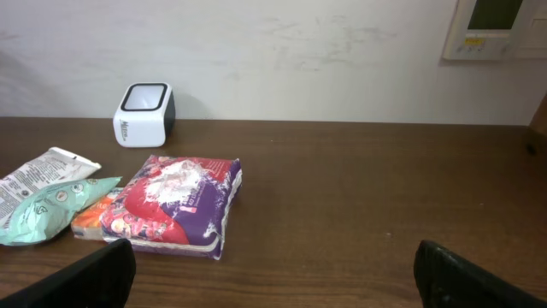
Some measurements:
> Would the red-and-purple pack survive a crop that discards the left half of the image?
No.
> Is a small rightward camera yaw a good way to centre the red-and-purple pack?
No.
